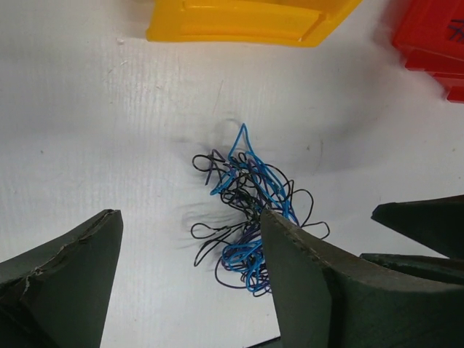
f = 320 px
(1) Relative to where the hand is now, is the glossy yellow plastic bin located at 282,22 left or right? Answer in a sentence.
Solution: The glossy yellow plastic bin located at 282,22 is positioned to the gripper's right.
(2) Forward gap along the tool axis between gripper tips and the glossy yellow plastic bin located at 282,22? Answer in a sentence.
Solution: Counting only the direction the gripper points, the glossy yellow plastic bin located at 282,22 is ahead of the jaw tips by 0.108 m.
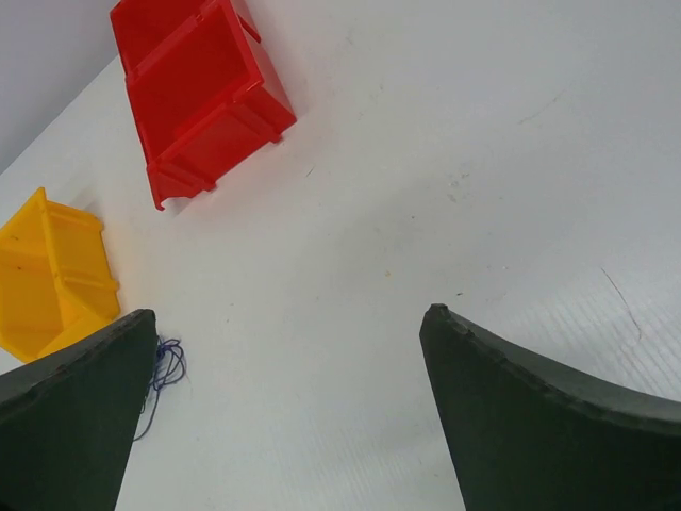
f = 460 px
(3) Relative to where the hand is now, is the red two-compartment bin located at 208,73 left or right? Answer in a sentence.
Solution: The red two-compartment bin located at 208,73 is positioned to the gripper's left.
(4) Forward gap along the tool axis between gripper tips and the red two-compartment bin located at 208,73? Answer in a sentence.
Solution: Counting only the direction the gripper points, the red two-compartment bin located at 208,73 is ahead of the jaw tips by 0.374 m.
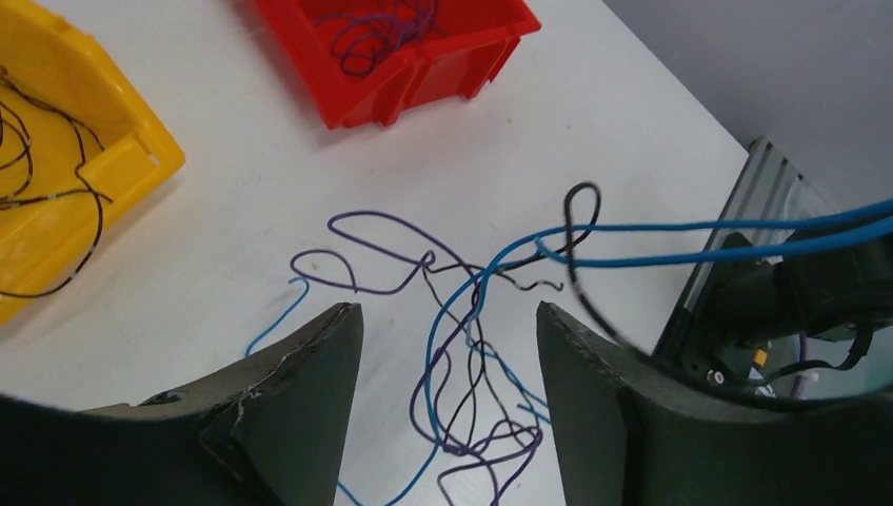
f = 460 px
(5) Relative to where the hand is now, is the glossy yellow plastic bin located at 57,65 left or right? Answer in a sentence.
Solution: The glossy yellow plastic bin located at 57,65 is positioned to the gripper's left.
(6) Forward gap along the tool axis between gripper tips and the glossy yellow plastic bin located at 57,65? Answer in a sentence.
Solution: Counting only the direction the gripper points, the glossy yellow plastic bin located at 57,65 is ahead of the jaw tips by 0.129 m.
